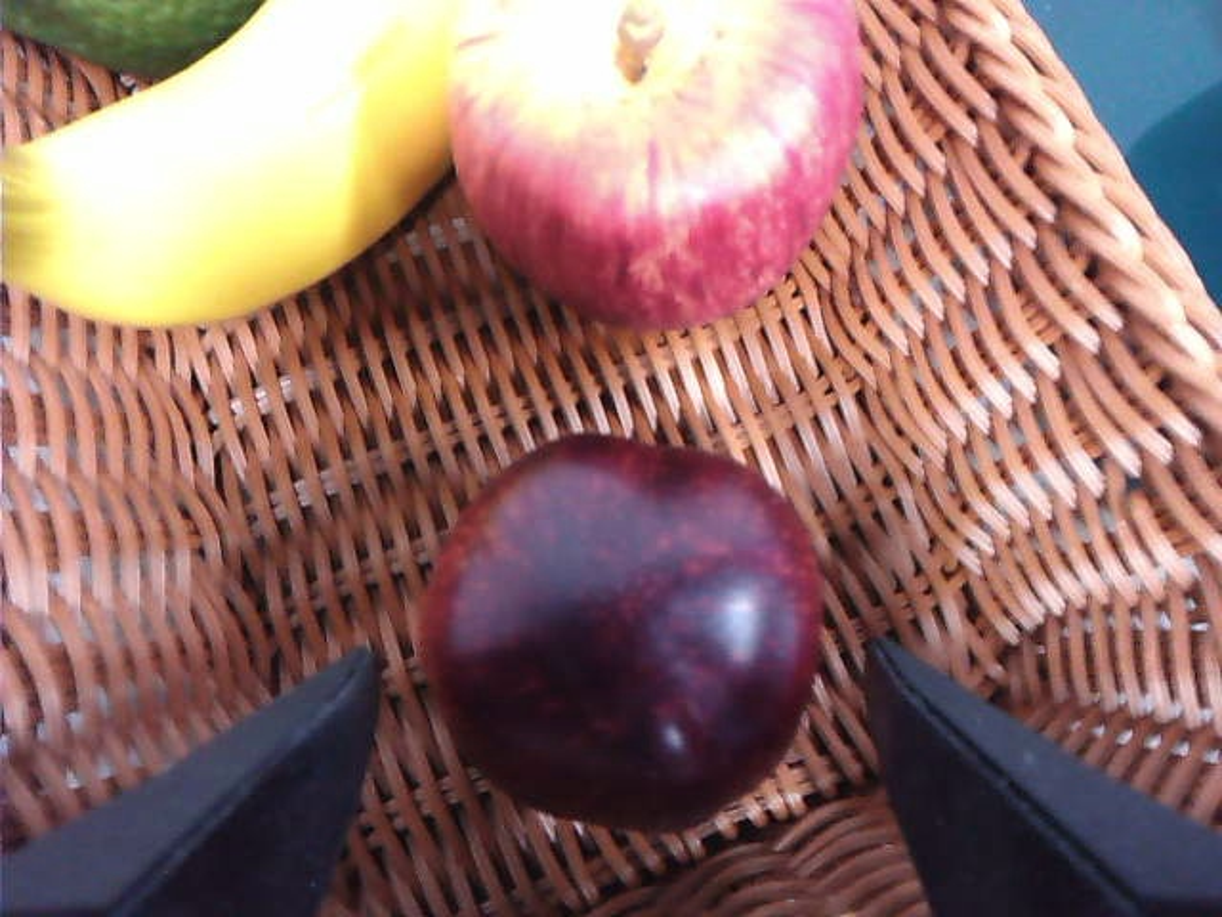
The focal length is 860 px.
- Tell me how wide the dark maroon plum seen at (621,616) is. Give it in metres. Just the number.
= 0.054
